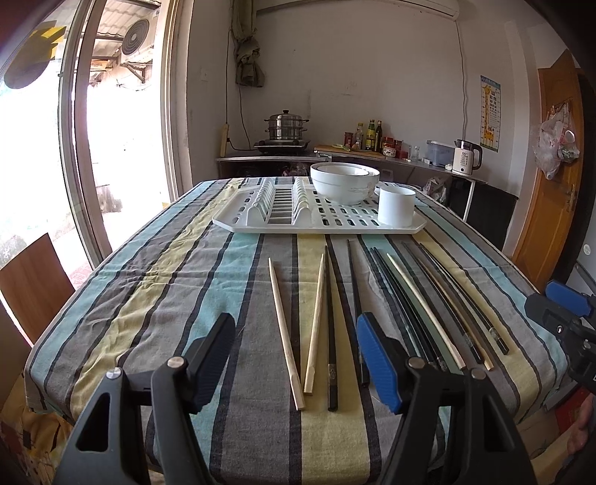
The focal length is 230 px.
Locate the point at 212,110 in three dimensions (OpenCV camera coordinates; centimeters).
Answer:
(-51.8, -93.1, 117.9)

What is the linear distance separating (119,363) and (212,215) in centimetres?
34.7

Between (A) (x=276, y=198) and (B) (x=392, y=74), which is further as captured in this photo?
(B) (x=392, y=74)

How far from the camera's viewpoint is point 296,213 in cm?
39.3

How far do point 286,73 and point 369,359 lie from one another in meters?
1.971

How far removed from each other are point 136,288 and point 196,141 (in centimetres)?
120.4

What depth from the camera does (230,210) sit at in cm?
43.2

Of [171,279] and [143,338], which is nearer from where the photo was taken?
[143,338]

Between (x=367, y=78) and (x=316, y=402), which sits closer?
(x=316, y=402)

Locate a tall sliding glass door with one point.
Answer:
(123, 149)

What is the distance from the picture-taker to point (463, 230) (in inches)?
16.09

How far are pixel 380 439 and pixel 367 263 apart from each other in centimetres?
22.0

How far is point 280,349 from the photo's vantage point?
7.15 inches

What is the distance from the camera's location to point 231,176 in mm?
1567

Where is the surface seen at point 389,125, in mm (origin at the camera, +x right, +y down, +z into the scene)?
(731, -1003, 1447)

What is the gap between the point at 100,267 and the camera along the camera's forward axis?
27.2 cm

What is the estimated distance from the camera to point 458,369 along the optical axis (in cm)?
14.8

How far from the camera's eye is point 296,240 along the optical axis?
34.7 cm
